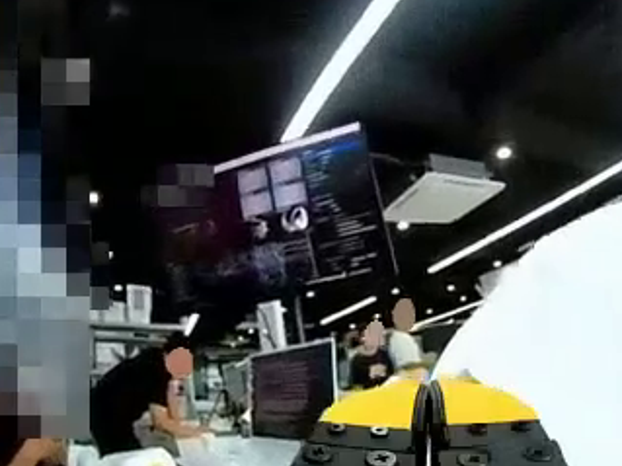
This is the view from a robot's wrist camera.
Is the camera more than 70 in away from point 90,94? yes
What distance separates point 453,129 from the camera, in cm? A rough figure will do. 308 cm
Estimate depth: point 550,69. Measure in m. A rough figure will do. 2.42 m
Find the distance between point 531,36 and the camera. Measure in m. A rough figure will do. 2.16 m
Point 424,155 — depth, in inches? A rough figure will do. 131 in
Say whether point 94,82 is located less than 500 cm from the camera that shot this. yes
